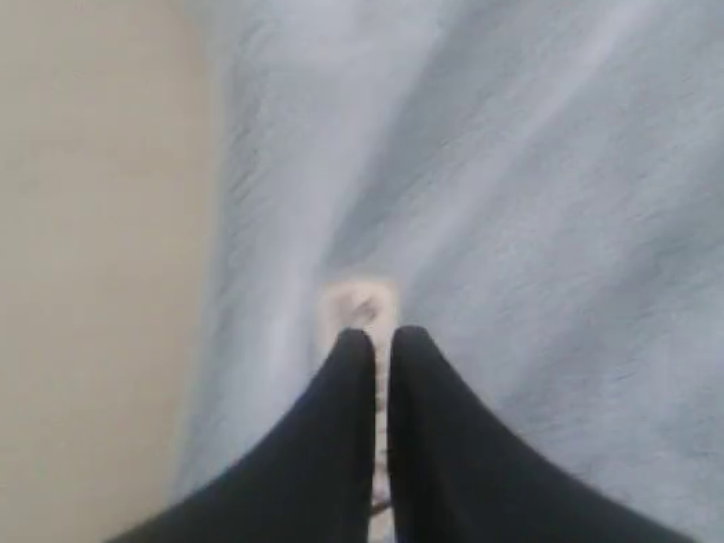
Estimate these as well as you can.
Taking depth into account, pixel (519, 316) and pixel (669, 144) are 6 centimetres apart.
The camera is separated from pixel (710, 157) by 18 centimetres.
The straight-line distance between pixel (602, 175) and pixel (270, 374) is 10 centimetres.
